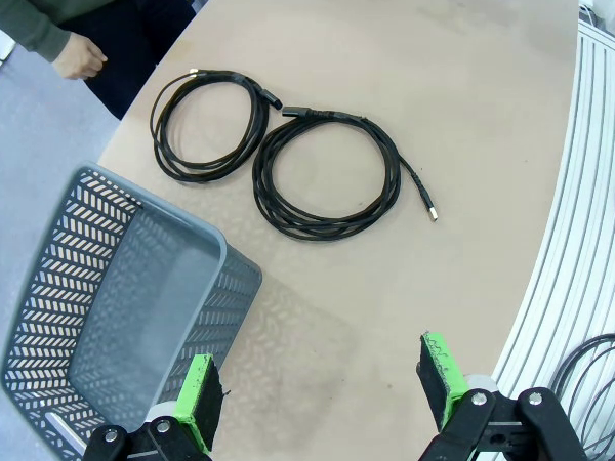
[request] What's the depth to the surface at (356,1), in inches?
[reply] The camera is 19.5 inches from the surface at (356,1).
[request] Which is nearest the camera out of the surface at (253,207) and the surface at (404,345)?
[reply] the surface at (404,345)
[request] Which object lies further away from the lens, the surface at (364,363) or the surface at (519,49)?
[reply] Farther: the surface at (519,49)
[request] Say the depth of the surface at (586,193). (Unit: inches)
[reply] Maybe 16.7 inches.
[request] Range to the surface at (452,231), in inches?
[reply] Estimated at 15.4 inches.
[request] Can you measure the surface at (452,231) to the surface at (364,363), in inches?
[reply] approx 6.8 inches
